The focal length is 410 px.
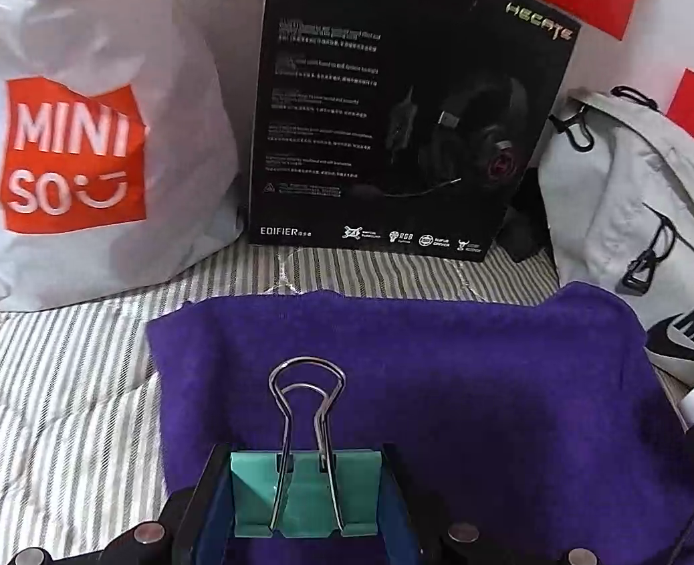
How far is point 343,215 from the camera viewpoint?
31.3cm

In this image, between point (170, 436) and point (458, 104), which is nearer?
point (170, 436)

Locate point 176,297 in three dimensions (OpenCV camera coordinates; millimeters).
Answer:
(-118, 8, 268)

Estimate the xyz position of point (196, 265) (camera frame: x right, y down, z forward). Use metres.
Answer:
(-0.112, -0.015, 0.295)

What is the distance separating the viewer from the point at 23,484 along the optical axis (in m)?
0.151

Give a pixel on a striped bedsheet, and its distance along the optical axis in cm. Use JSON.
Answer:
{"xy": [45, 393], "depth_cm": 19.3}

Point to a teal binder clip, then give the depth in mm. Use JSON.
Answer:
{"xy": [305, 499], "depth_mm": 99}

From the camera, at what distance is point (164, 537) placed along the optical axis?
0.204ft

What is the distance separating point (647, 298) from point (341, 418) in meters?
0.276

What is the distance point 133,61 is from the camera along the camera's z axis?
136 mm

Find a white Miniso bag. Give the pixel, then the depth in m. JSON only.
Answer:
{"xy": [71, 151], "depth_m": 0.156}

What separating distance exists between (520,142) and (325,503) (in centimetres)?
28.5

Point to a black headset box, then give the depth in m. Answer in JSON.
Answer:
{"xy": [398, 98], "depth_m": 0.252}

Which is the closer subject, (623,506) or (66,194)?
(66,194)

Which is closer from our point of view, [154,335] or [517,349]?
[154,335]

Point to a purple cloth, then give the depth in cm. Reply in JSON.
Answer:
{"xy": [444, 393], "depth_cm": 24.2}

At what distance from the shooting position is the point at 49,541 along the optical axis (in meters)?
0.133

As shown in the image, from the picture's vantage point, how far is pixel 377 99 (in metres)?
0.251

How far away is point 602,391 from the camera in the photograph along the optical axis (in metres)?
0.270

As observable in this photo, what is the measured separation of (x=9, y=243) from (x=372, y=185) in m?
0.246

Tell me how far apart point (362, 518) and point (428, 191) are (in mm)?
253

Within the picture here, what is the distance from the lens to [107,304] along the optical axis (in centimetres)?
25.3
